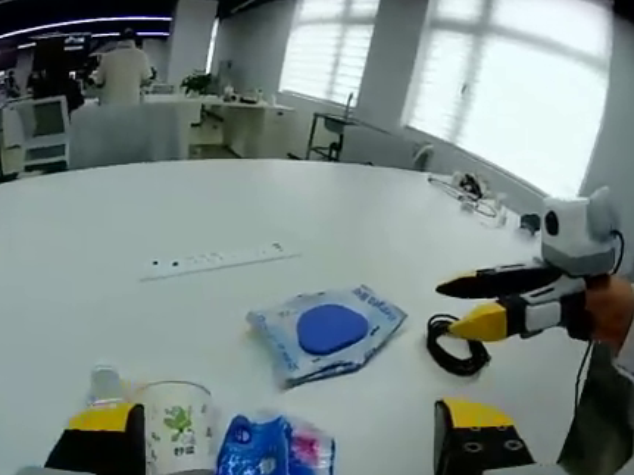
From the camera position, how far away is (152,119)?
1002 mm

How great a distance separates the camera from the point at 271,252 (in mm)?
565

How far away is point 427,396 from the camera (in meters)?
0.349

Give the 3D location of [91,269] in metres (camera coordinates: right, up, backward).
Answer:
(-0.357, -0.043, -0.398)

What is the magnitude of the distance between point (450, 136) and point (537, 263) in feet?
8.288

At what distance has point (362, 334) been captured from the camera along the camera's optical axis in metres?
0.411

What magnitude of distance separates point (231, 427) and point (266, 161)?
3.234 feet

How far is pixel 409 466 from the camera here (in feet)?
0.837

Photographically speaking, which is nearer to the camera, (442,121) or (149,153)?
(149,153)

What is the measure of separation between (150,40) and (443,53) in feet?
16.516

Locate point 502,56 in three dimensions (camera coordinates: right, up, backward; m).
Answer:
(1.518, 1.495, -1.861)

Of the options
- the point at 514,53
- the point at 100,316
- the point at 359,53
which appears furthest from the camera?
the point at 359,53

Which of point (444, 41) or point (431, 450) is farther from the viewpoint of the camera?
point (444, 41)

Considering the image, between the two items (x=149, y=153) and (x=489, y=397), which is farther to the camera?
(x=149, y=153)

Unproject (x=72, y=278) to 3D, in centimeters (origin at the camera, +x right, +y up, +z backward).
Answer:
(-37.6, -5.4, -36.8)

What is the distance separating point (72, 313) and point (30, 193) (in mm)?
557

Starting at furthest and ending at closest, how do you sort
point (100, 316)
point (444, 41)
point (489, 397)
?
point (444, 41)
point (489, 397)
point (100, 316)

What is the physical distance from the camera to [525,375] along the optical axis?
1.362 feet

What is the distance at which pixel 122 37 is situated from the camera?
1.835m

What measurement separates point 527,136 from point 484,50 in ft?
2.652

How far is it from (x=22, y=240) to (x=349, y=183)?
38.76 inches

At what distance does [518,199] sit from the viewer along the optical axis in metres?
1.970

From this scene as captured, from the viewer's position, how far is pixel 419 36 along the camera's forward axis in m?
2.382
